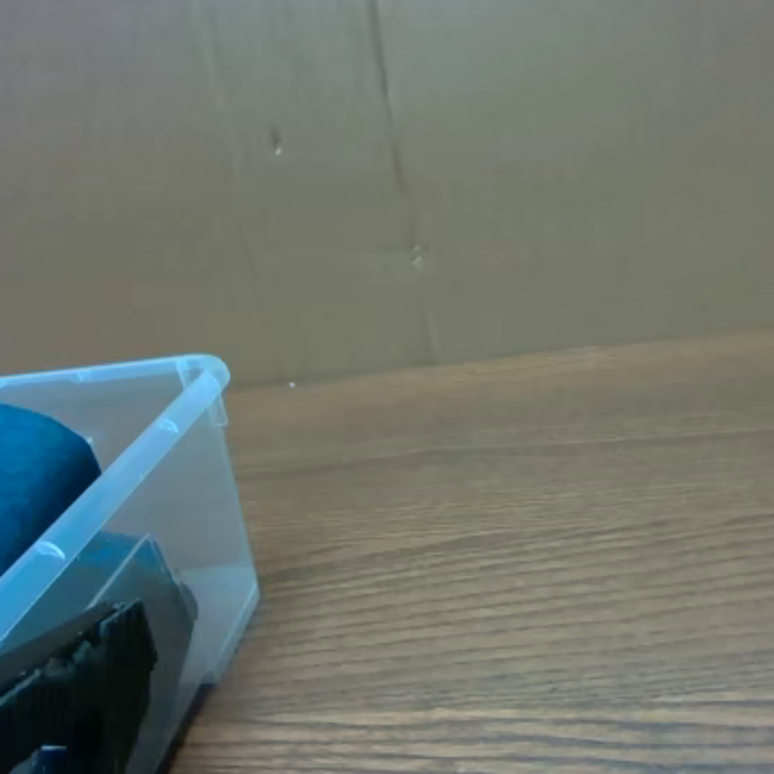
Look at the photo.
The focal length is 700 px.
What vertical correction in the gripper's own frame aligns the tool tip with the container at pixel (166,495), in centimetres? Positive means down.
9.5
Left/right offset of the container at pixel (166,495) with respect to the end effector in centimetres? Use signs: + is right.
-13.2
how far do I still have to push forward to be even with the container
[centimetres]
17.7
